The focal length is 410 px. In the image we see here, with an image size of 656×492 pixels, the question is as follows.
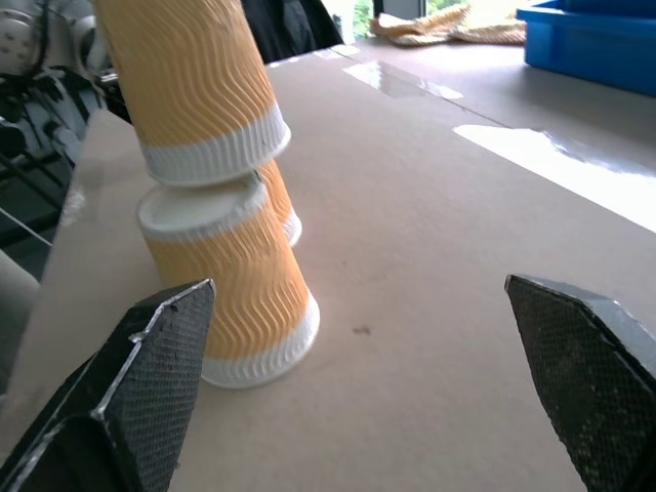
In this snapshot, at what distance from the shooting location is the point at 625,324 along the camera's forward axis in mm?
67

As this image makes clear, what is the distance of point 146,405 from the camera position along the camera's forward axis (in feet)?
0.214

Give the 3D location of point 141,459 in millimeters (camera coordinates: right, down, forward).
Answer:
(-28, 33, 63)

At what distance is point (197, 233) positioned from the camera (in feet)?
0.528

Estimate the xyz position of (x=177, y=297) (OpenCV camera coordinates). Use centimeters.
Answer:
(-2.9, 1.0, 8.3)

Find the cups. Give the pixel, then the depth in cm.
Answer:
(231,278), 17.3 cm

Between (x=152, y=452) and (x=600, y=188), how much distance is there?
0.302 meters

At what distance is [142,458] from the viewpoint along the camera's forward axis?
63mm

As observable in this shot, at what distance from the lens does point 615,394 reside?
63 mm

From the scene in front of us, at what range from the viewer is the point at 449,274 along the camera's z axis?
229 mm

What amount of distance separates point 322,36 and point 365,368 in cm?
98.8

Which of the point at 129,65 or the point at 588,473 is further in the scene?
the point at 129,65

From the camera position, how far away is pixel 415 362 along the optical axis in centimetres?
18.9

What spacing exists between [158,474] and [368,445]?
0.378 ft

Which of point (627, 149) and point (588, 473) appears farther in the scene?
point (627, 149)

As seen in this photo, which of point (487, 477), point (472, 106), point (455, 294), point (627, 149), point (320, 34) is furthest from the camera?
point (320, 34)

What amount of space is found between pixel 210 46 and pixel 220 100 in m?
0.019

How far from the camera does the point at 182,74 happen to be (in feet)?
0.496
